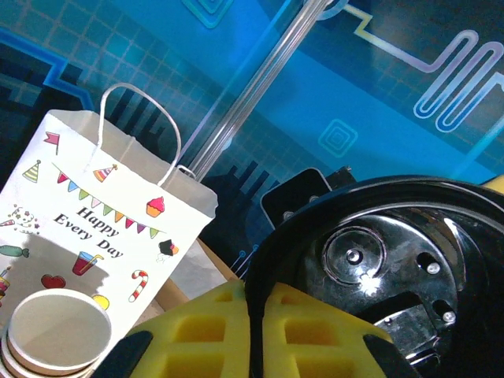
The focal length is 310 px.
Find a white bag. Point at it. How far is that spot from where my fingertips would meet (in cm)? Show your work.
Where the fingertips would meet: at (256, 301), depth ≈ 9.3 cm
White bag: at (83, 210), depth ≈ 35.1 cm
Ahead = object depth - fingertip depth = 35.1 - 9.3 = 25.8 cm
Right of the fingertips ≈ -19.6 cm
Down from the fingertips ≈ -0.9 cm
Distance = sqrt(ahead^2 + right^2 + down^2) = sqrt(25.8^2 + (-19.6)^2 + (-0.9)^2) = 32.4 cm
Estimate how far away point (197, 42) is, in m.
0.61
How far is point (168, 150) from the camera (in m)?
0.76
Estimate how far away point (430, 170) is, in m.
0.65
